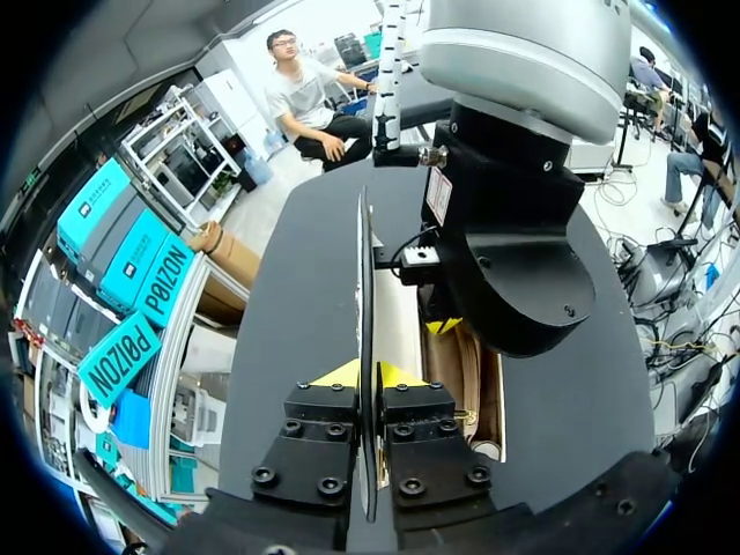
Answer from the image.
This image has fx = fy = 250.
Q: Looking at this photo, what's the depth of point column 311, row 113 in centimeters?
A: 134.9
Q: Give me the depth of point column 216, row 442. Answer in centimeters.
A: 83.9
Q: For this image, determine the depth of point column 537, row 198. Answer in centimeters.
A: 8.6
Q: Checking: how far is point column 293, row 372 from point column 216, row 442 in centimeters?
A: 106.2
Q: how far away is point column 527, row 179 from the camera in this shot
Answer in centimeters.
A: 7.9
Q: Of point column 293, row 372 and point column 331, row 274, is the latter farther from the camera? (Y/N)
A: Y
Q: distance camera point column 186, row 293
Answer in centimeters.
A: 72.9
